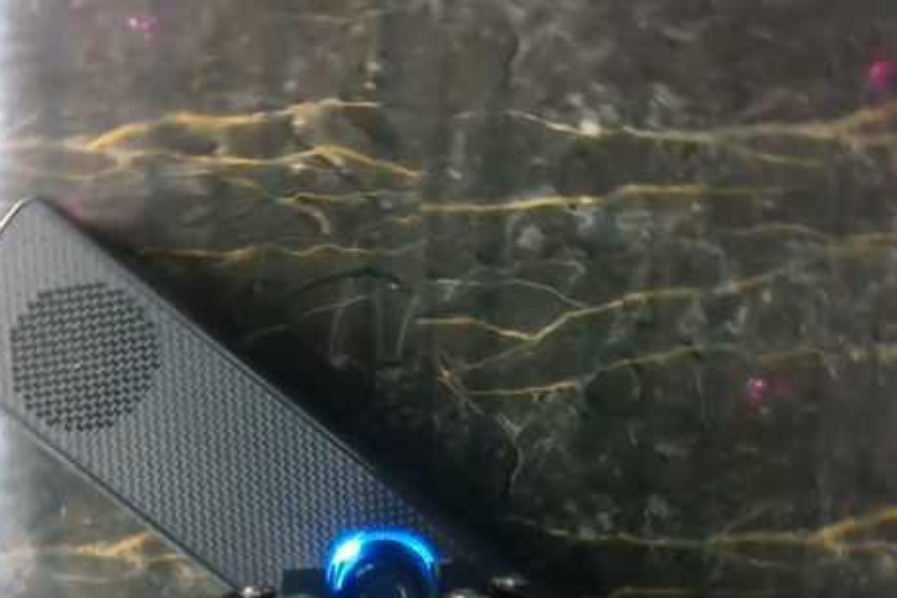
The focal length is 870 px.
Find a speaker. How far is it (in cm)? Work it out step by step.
Location: (54, 330)
Endpoints: (137, 515), (252, 373)
Span in pixels = √((252 - 137)² + (515 - 373)²) = 183 px
Real span ≈ 5.5 cm
Depth = focal length · real span / span in pixels = 870 · 5.5 / 183 = 26.1 cm
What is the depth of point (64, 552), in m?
0.322
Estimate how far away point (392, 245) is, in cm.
30.9
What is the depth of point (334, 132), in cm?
30.5
